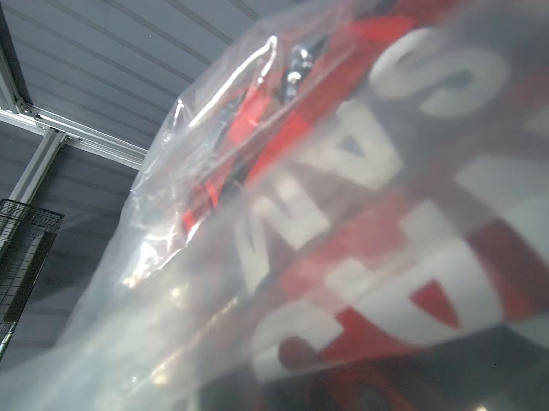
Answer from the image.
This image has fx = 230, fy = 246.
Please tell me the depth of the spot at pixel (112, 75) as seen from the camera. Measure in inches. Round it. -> 17 in.
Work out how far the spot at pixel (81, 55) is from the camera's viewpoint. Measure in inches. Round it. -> 16 in.
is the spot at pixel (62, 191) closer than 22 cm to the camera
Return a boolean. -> False
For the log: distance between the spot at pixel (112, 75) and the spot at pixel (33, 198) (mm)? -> 326 mm.
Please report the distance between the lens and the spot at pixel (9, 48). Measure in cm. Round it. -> 40 cm.
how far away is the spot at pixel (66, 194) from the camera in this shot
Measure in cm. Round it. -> 53 cm.
